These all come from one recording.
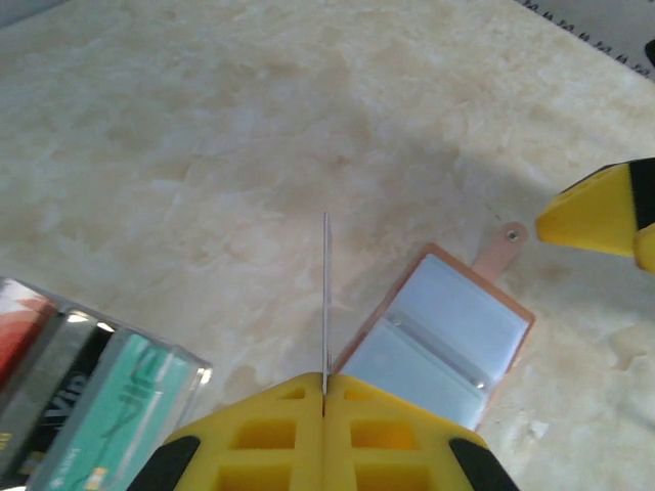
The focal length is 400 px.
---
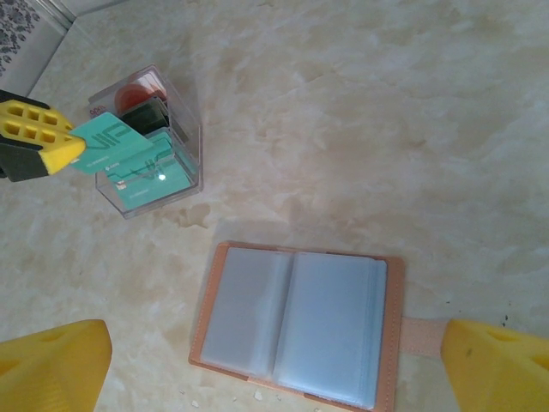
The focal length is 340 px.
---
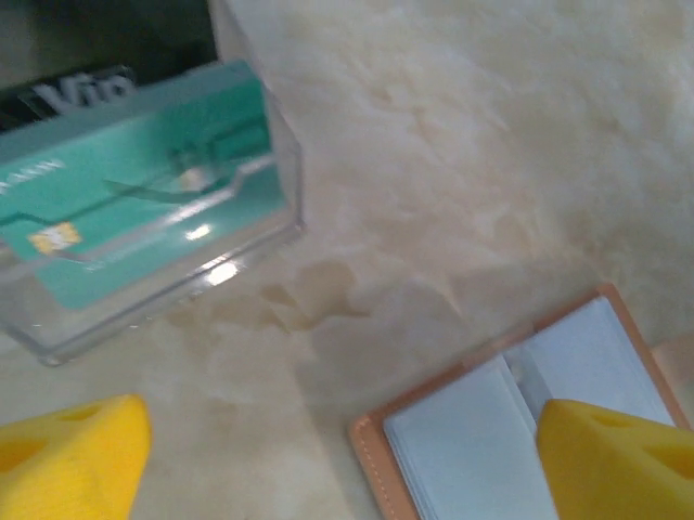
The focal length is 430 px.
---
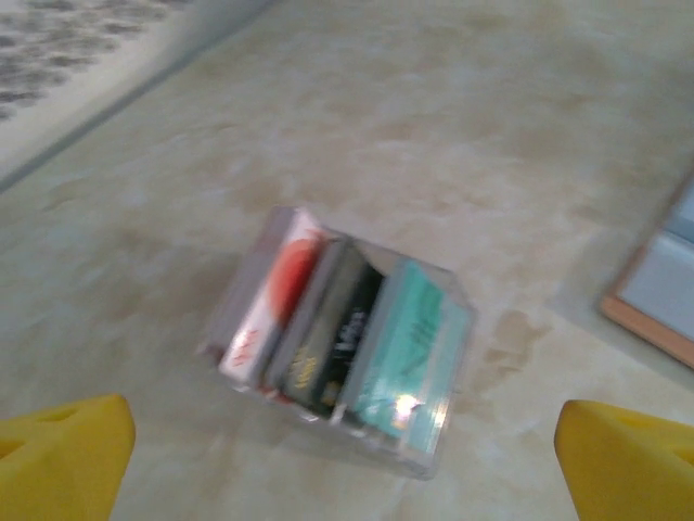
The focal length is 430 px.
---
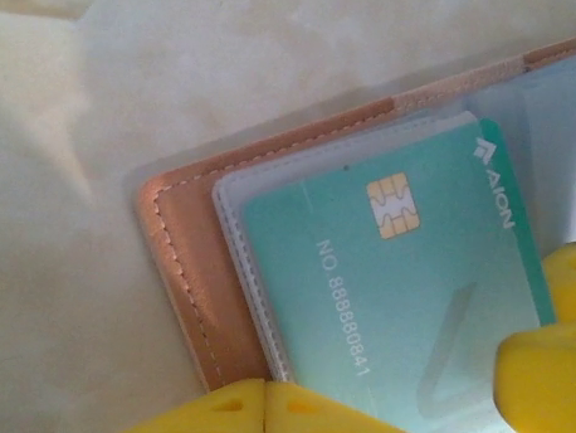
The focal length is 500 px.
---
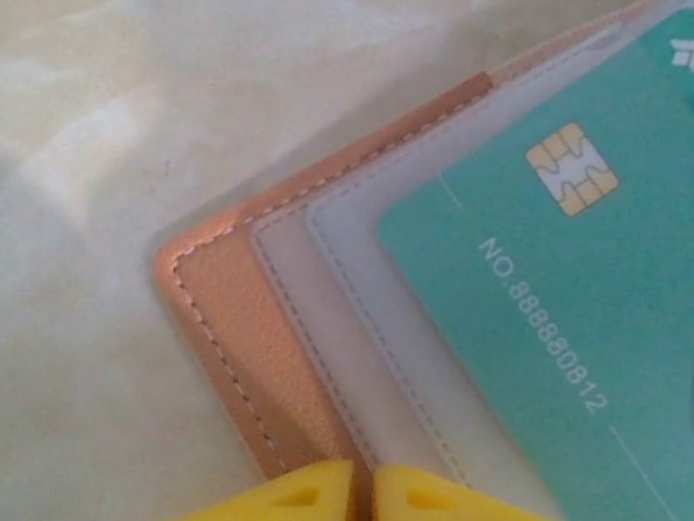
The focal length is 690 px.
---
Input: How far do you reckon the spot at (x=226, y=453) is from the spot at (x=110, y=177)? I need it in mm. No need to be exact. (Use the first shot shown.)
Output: 335 millimetres
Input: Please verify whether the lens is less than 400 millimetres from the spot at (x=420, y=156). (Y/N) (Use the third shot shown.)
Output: Y
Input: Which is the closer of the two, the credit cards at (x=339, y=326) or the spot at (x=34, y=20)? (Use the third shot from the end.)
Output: the credit cards at (x=339, y=326)
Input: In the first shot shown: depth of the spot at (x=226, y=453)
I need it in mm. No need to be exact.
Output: 60 millimetres
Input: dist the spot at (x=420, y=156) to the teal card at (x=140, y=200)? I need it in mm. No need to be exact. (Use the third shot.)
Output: 132 millimetres
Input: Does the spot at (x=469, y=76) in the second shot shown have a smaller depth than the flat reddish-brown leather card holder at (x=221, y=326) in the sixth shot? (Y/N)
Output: N
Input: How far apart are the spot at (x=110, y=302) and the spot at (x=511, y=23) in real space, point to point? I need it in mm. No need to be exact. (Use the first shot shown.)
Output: 559 millimetres
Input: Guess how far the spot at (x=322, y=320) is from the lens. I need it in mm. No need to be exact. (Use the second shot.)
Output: 240 millimetres
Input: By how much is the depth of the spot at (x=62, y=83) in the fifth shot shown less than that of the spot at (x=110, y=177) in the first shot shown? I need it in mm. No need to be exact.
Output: 254 millimetres
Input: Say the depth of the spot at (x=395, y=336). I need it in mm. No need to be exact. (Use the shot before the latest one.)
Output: 94 millimetres
